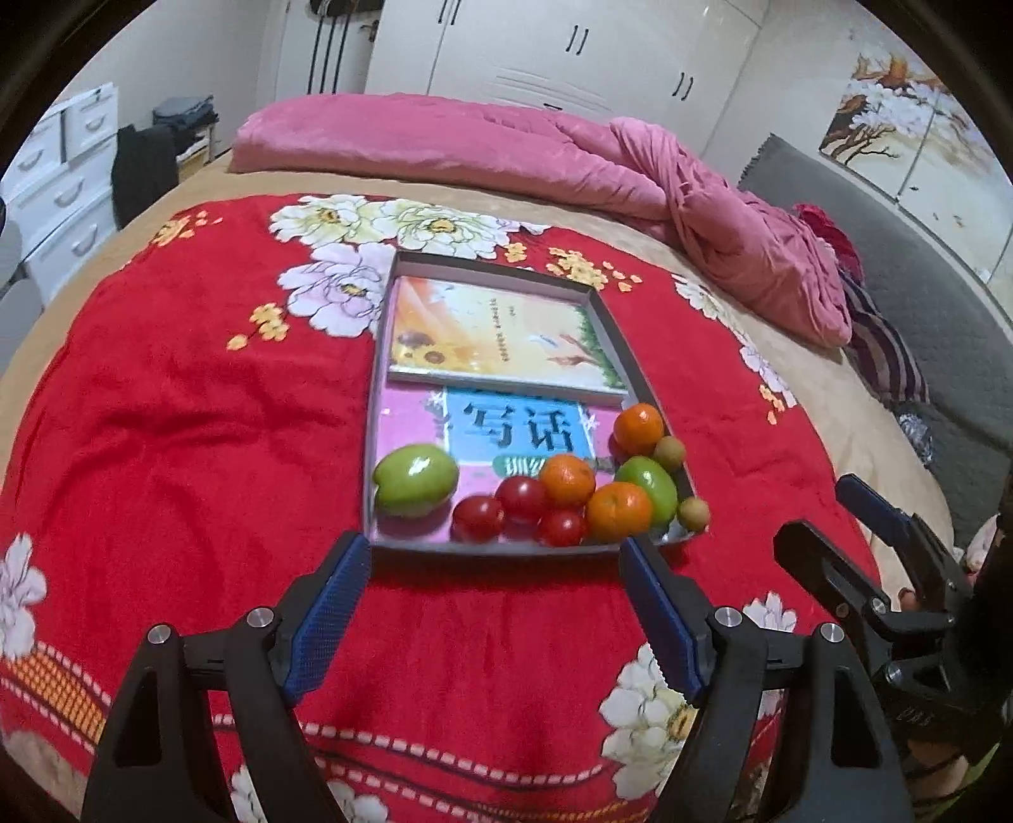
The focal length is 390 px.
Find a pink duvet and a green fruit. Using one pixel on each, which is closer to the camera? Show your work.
Pink duvet: pixel (627, 169), depth ≈ 69.1 cm
Green fruit: pixel (413, 478), depth ≈ 20.4 cm
Compare the depths: 20.4 < 69.1
Answer: green fruit
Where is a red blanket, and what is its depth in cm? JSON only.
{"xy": [184, 470], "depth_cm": 19.3}
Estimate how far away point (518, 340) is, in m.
0.35
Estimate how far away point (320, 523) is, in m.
0.21
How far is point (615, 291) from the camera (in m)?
0.46
